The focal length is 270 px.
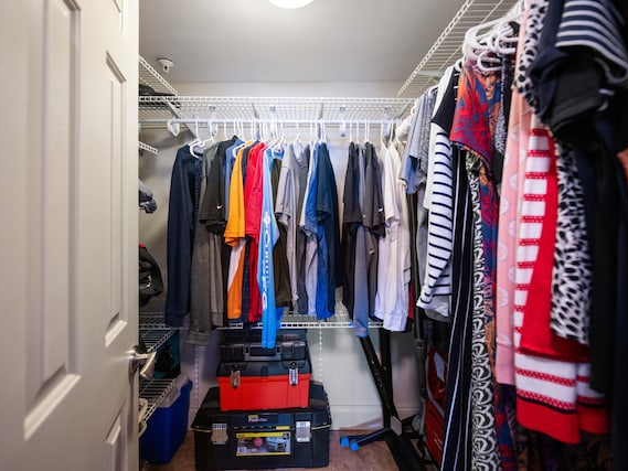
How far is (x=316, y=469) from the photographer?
1.40 meters

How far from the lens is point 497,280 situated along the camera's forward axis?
0.58 metres

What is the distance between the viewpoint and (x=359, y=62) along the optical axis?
1.56m

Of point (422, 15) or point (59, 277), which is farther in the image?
point (422, 15)

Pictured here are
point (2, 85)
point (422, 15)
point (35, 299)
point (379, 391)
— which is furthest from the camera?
point (379, 391)

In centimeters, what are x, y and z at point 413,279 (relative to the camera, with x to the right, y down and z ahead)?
(43, 19, 117)

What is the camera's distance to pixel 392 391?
1.67m

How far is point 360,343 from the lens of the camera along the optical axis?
5.73 feet

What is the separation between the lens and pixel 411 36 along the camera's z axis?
1.37 m

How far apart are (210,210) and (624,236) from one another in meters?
1.25

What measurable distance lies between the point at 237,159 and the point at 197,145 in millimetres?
327

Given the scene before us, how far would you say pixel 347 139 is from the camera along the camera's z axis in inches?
69.5

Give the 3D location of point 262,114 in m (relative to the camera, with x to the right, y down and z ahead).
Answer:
(-0.33, -0.77, 1.69)

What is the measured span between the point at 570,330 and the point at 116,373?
0.90 m

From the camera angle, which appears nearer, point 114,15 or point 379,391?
point 114,15

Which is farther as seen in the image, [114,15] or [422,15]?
[422,15]

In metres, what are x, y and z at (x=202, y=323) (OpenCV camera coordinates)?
(-0.52, 0.41, 1.26)

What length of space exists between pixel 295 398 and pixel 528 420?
121 cm

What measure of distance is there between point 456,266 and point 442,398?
3.20 ft

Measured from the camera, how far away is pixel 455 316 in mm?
716

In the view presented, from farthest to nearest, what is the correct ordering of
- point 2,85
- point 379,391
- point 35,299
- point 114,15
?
point 379,391, point 114,15, point 35,299, point 2,85

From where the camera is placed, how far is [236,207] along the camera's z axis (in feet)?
4.04

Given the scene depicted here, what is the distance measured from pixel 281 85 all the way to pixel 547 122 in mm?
1633
